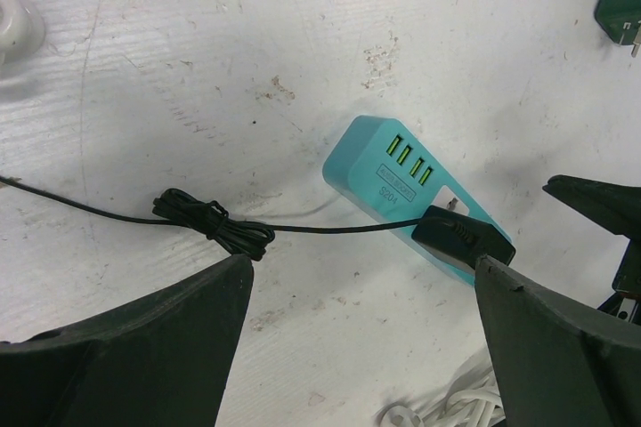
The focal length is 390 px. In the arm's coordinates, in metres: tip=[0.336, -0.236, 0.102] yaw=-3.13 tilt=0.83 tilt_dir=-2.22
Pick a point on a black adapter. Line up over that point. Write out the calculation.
Black adapter: at (637, 22)
Where the gripper would land: (280, 211)
Offset right in the image: about 0.302 m
Offset up in the image: about 0.132 m
Image right, in the arm's axes = (cos(yaw), sin(yaw)) = (cos(-3.13), sin(-3.13)) = (-1.000, -0.012)
Image up, in the arm's axes = (-sin(yaw), cos(yaw)) = (0.012, -1.000)
Move = offset right * image right + offset up * image up = 0.302 * (-1.000, -0.012) + 0.132 * (0.012, -1.000) = (-0.300, -0.136) m
Target = tip + move = (0.336, -0.236) + (-0.300, -0.136) = (0.036, -0.372) m
Distance to move = sqrt((-0.300)^2 + (-0.136)^2) = 0.329 m
Lined up before the move (within 0.02 m)? 0.329 >= 0.02, so no
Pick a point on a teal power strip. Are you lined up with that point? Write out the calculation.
Teal power strip: at (381, 169)
Where the gripper would land: (280, 211)
Offset right in the image: about 0.049 m
Offset up in the image: about 0.025 m
Image right, in the arm's axes = (cos(yaw), sin(yaw)) = (cos(-3.13), sin(-3.13)) = (-1.000, -0.012)
Image up, in the arm's axes = (-sin(yaw), cos(yaw)) = (0.012, -1.000)
Move = offset right * image right + offset up * image up = 0.049 * (-1.000, -0.012) + 0.025 * (0.012, -1.000) = (-0.049, -0.026) m
Target = tip + move = (0.336, -0.236) + (-0.049, -0.026) = (0.287, -0.262) m
Distance to move = sqrt((-0.049)^2 + (-0.026)^2) = 0.055 m
Lined up (within 0.02 m)? 0.055 >= 0.02, so no
